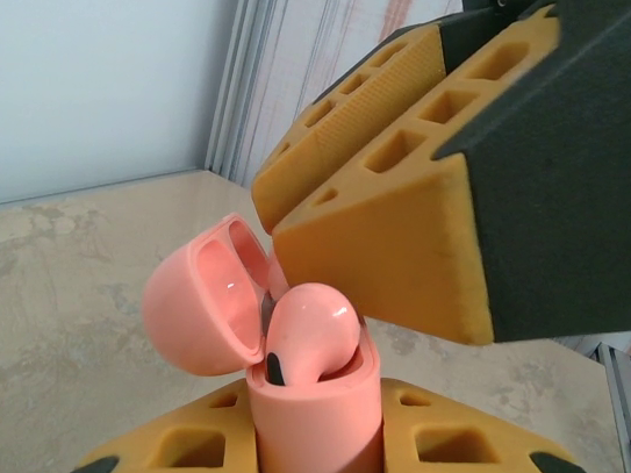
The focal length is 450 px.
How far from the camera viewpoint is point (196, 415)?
73 millimetres

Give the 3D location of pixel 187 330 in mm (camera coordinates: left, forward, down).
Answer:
(19, 66, 14)

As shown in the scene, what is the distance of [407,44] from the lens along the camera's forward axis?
11.5 centimetres

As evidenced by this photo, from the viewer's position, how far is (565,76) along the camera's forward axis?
6.2 cm

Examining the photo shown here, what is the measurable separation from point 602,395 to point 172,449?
623 millimetres

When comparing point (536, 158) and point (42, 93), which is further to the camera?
point (42, 93)

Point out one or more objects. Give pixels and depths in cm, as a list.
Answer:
- lid [200, 303]: 6.4 cm
- pink charging case [315, 425]: 6.3 cm

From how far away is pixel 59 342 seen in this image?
14.74 inches

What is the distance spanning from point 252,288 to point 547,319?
0.053 metres

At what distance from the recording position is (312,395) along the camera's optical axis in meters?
0.063

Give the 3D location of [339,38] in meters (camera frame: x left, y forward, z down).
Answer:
(-0.040, 0.742, -0.325)

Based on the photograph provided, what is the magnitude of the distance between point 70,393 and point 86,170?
19.31 inches

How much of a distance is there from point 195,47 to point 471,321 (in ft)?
2.777

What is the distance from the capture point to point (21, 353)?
35.2 cm

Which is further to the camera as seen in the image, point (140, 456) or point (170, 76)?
point (170, 76)

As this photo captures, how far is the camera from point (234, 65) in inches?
32.26

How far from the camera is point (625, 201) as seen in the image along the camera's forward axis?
72 mm

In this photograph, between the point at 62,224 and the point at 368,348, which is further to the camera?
the point at 62,224
